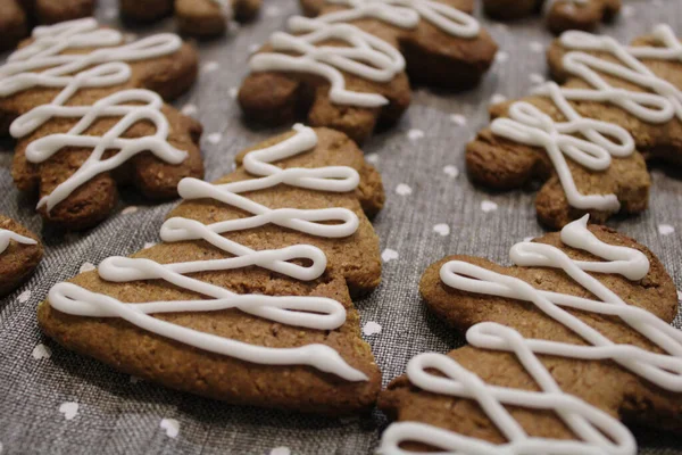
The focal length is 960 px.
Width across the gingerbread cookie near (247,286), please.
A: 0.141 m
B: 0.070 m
B
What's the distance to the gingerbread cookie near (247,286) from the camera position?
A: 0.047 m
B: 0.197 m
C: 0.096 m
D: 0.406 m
B
